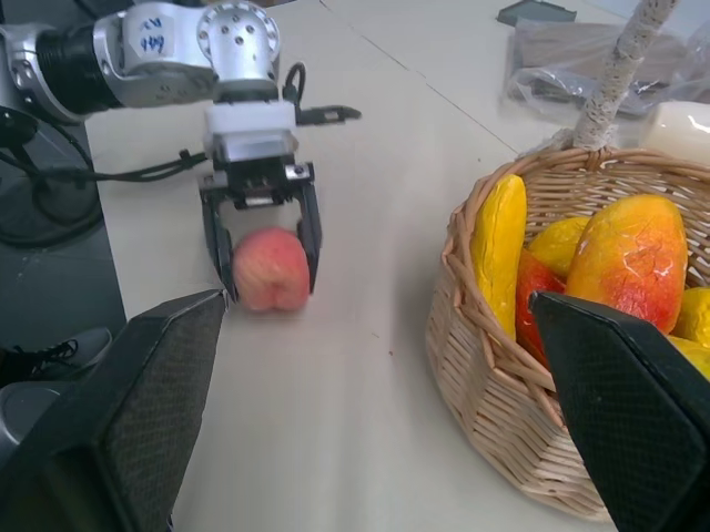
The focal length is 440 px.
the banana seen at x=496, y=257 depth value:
10 inches
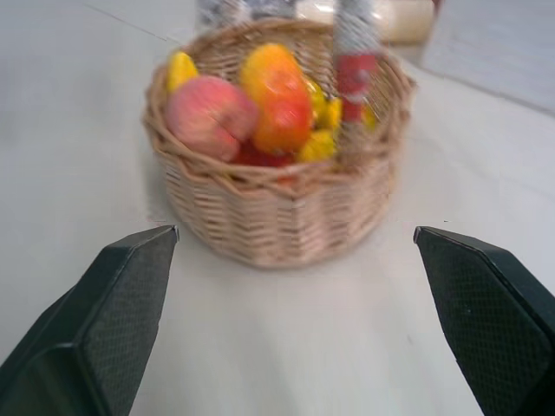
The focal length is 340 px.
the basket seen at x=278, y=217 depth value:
8 inches
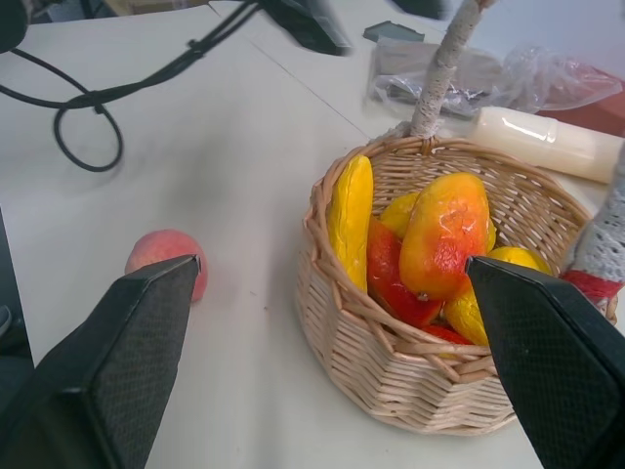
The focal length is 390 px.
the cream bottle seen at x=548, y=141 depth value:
18 inches
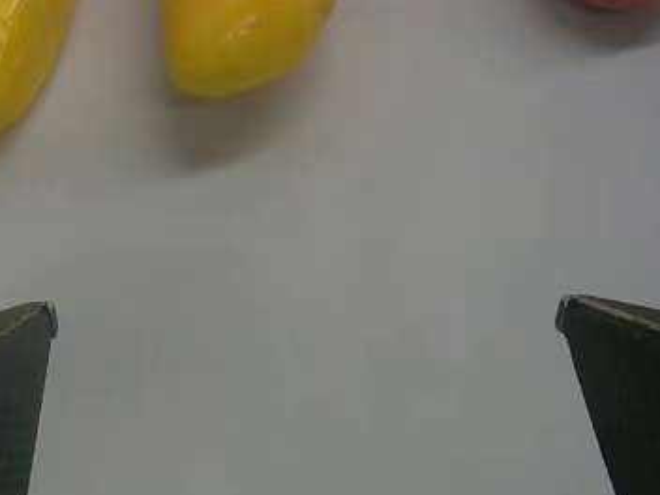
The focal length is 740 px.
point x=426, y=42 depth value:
10 inches
